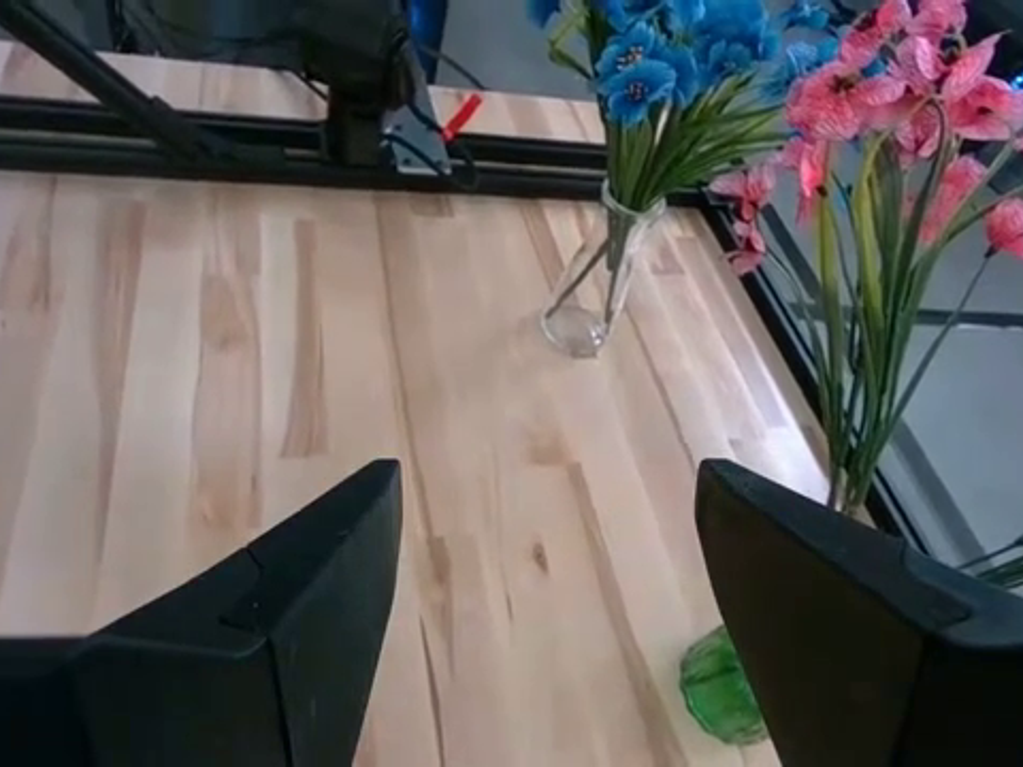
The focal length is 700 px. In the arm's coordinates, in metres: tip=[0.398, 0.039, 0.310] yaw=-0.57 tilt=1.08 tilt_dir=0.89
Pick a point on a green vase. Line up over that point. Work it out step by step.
Green vase: at (729, 693)
Going straight down, the gripper lands: below the picture
Error right in the picture ≈ 0.182 m
Error up in the picture ≈ 0.062 m
Picture right, in the arm's axes = (cos(yaw), sin(yaw)) = (cos(-0.57), sin(-0.57)) = (0.842, -0.540)
Picture up, in the arm's axes = (-sin(yaw), cos(yaw)) = (0.540, 0.842)
Move = error right × picture right + error up × picture up = 0.182 × (0.842, -0.540) + 0.062 × (0.540, 0.842) = (0.187, -0.046) m
Goal = tip + move = (0.398, 0.039) + (0.187, -0.046) = (0.585, -0.007) m
Length of the move = √(0.187² + (-0.046)²) = 0.193 m
Lined up already (within 0.02 m)? 0.193 ≥ 0.02, so no
